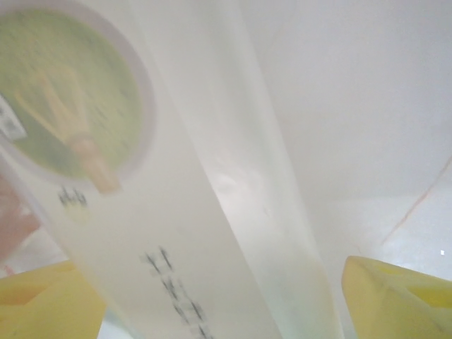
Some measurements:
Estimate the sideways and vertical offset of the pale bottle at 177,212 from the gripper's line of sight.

Left by 1.1 centimetres and up by 3.7 centimetres

